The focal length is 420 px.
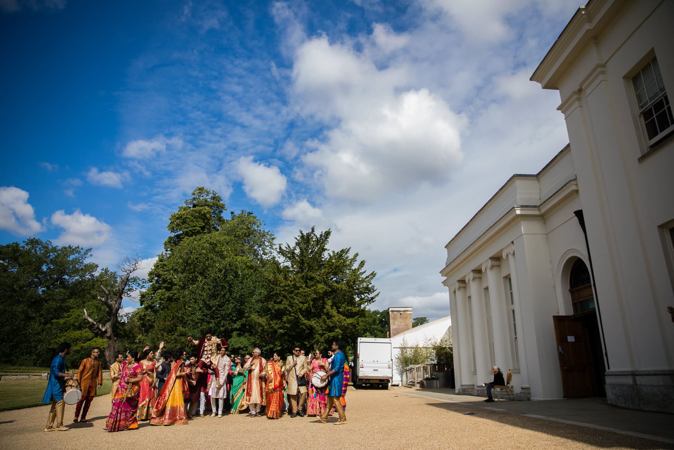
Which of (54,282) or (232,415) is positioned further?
(54,282)

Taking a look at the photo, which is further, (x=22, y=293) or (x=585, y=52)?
(x=22, y=293)

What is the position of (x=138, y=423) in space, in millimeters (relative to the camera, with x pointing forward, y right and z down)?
(9602, -4564, 4540)

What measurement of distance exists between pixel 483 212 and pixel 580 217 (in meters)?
7.53

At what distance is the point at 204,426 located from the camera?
30.8 feet

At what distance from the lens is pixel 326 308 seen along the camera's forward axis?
27.0 metres

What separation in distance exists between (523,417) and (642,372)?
100 inches

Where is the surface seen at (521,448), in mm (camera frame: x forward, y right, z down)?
(5598, 2464, 2980)

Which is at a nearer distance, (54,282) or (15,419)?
(15,419)

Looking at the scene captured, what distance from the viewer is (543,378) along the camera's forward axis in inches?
519

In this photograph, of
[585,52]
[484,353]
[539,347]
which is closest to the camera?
[585,52]

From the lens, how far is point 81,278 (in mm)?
51188

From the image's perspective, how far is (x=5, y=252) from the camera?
46688 millimetres

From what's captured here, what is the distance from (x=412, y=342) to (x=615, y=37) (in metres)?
38.1

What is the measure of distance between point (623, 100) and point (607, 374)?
622cm

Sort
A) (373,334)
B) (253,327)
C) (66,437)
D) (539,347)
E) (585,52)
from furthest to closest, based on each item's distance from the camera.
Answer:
1. (373,334)
2. (253,327)
3. (539,347)
4. (585,52)
5. (66,437)

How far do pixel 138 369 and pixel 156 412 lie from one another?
124 centimetres

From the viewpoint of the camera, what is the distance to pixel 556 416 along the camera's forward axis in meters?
8.66

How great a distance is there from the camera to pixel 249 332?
2616cm

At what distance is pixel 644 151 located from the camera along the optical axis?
344 inches

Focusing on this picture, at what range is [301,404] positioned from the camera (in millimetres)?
11898

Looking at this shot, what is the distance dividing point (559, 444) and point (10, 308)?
53228 mm

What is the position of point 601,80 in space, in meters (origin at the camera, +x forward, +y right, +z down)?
(9.91, 6.26, -3.41)
